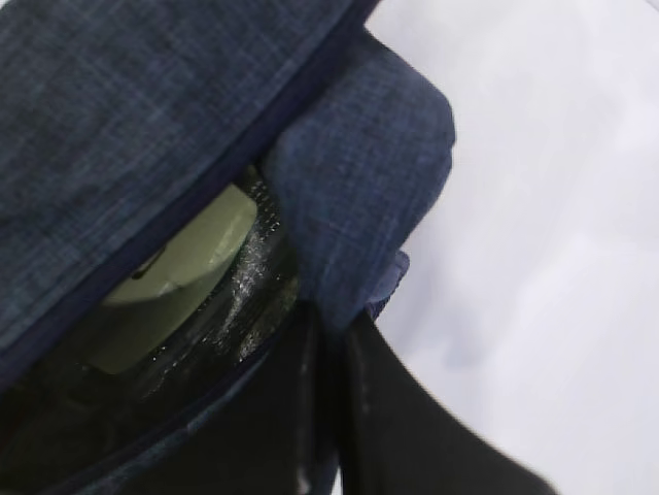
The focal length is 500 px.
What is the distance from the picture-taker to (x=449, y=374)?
1.147 ft

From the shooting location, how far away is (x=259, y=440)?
0.067m

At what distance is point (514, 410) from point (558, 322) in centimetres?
7.2

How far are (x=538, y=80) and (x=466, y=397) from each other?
23.6cm

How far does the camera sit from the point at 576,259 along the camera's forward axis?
14.92 inches

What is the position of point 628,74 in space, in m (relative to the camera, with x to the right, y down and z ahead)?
(0.232, -0.120, 0.398)

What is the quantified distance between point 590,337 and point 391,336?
0.156 meters

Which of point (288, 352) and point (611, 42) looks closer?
point (288, 352)

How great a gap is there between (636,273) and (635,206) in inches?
2.03

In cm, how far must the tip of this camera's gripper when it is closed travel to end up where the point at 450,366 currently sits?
25.3

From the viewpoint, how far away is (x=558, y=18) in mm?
386

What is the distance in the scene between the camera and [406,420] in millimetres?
72

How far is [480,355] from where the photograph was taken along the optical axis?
1.168 feet

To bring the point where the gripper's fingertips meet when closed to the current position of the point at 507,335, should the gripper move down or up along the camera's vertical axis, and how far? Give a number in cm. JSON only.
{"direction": "down", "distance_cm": 5.1}

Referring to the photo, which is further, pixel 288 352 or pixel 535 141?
pixel 535 141

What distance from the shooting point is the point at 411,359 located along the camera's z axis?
34.4cm

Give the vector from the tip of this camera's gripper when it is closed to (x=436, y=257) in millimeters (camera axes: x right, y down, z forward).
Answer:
(74, -5, 231)

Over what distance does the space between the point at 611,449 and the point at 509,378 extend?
101 mm

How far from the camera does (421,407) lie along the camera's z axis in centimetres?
7.6

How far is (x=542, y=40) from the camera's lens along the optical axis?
0.381 m

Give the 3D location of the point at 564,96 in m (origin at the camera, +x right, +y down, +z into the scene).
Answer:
(0.176, -0.099, 0.384)

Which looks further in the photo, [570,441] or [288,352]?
[570,441]

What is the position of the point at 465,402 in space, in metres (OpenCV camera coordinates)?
(0.093, 0.120, 0.351)

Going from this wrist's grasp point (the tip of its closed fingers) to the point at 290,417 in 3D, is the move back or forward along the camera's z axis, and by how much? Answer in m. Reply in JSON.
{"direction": "back", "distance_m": 0.048}

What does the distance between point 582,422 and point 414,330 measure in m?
0.148
